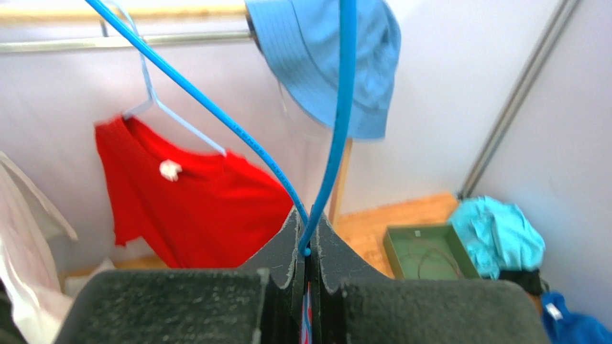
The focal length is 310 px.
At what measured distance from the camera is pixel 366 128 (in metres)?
0.487

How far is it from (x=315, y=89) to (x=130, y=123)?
260mm

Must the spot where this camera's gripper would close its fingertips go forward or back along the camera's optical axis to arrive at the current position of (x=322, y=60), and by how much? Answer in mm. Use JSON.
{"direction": "forward", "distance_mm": 255}

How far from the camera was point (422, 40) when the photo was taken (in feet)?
2.030

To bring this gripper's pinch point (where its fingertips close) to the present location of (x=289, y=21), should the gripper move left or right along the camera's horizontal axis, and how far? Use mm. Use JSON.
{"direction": "left", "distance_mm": 24}

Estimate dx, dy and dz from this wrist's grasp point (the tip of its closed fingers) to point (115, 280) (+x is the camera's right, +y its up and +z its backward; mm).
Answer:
(-20, 8, 117)

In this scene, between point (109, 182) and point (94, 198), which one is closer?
point (109, 182)

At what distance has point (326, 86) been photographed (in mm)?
430

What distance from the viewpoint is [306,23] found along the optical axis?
1.214 feet

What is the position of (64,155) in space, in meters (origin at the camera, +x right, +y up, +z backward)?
(-0.440, 0.034, -0.549)

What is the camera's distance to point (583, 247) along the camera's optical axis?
698mm

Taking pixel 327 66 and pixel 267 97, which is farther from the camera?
pixel 267 97

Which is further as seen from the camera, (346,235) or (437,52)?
(346,235)

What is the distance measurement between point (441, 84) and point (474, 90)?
109mm

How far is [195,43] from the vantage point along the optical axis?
377mm

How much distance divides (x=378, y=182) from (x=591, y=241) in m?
0.486

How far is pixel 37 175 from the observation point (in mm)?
556

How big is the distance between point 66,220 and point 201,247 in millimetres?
314

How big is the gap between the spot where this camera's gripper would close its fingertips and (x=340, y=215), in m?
0.769

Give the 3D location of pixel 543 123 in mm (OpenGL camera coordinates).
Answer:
(568, 124, -748)

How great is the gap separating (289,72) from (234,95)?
20.3 cm

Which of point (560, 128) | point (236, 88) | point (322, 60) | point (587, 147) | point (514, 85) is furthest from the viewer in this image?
point (514, 85)

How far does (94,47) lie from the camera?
0.334 meters

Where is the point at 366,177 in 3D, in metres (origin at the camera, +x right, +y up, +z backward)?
(0.153, -0.007, -0.839)

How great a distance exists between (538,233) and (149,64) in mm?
962

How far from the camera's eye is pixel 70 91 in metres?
0.487

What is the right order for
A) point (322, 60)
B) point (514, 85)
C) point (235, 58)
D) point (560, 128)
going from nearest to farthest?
point (322, 60) → point (235, 58) → point (560, 128) → point (514, 85)
